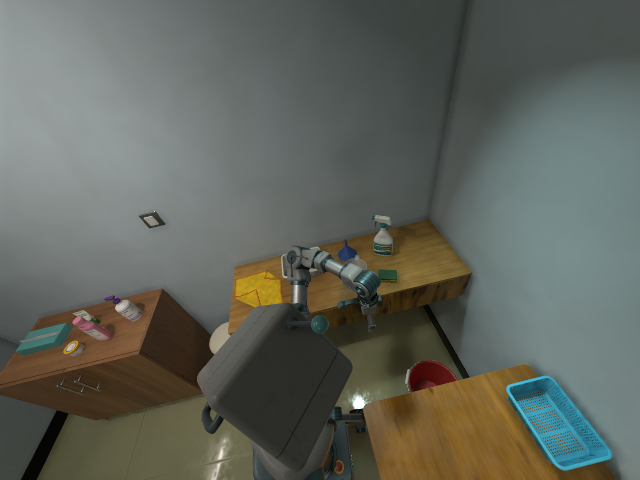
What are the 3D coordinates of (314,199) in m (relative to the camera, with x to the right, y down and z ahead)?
(-0.030, -0.219, 1.337)

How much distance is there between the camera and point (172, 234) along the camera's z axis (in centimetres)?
133.0

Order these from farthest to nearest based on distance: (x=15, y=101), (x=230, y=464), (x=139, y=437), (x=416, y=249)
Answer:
(x=139, y=437) > (x=230, y=464) > (x=416, y=249) > (x=15, y=101)

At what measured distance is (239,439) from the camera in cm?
160.7

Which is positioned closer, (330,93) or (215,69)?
(215,69)

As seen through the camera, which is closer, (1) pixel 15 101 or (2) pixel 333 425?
(2) pixel 333 425

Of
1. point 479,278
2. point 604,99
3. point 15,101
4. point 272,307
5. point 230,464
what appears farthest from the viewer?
point 230,464

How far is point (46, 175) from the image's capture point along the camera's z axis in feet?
3.383

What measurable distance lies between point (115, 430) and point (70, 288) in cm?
111.9

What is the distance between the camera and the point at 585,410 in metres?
0.821

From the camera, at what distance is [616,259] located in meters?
0.632

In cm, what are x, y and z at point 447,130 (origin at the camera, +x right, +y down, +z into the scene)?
(61.1, -52.5, 118.4)

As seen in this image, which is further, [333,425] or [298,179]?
[298,179]

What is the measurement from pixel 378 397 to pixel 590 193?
61.78 inches

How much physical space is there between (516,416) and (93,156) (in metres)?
1.917

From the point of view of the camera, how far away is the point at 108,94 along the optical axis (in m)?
0.889

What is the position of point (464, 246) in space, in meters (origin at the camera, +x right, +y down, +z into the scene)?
(0.746, 0.034, 1.276)

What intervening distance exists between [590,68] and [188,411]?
2.576 m

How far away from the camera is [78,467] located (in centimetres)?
164.4

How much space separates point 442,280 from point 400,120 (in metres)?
0.804

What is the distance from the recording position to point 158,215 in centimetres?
123.5

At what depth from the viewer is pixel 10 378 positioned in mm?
1296

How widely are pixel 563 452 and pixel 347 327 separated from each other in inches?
52.95
